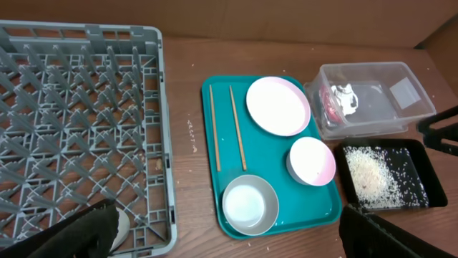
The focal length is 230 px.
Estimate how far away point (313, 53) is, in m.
0.788
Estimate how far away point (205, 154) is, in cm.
55.2
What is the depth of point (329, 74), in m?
0.662
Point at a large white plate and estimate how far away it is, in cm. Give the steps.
Pixel: (277, 103)
Opposite edges: (249, 87), (306, 125)
Apparent size = √((306 - 249)² + (125 - 87)²) = 69 px
Physical size ≈ 18.4 cm
Depth = focal length · physical size / apparent size = 230 · 18.4 / 69 = 61.3 cm
